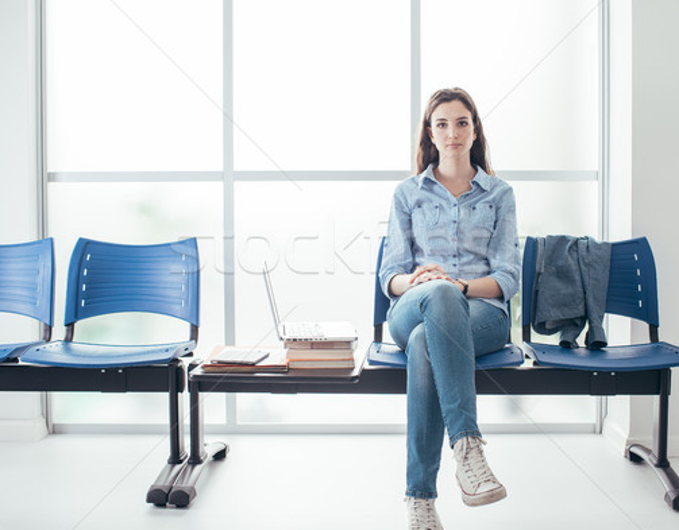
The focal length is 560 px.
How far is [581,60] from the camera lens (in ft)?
8.29

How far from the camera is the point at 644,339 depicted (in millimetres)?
2335

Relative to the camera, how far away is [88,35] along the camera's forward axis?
2.59m

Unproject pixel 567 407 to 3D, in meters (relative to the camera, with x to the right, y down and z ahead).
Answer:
(1.07, 0.67, 2.62)

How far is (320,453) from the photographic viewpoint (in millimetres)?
2393

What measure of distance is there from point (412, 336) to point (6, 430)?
1970 millimetres

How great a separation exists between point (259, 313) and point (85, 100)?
1273mm

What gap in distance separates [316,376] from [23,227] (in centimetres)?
158

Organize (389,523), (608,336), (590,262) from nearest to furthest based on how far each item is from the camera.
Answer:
1. (389,523)
2. (590,262)
3. (608,336)

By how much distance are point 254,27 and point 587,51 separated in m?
1.54

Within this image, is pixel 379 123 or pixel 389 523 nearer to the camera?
pixel 389 523

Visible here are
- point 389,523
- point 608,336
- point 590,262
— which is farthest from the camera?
point 608,336

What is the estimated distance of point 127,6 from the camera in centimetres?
255

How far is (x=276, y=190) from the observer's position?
2.60 meters

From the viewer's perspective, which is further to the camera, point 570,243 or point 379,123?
point 379,123

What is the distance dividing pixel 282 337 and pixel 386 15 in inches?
62.0

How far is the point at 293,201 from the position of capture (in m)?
2.61

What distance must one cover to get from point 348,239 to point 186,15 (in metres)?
1.26

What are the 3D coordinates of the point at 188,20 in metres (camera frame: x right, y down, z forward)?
(-0.69, -1.12, 2.55)

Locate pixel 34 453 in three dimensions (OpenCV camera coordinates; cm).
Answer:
(-127, 79, 241)

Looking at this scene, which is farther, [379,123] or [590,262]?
[379,123]

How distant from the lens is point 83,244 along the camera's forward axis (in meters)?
2.31

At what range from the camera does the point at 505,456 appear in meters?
2.33
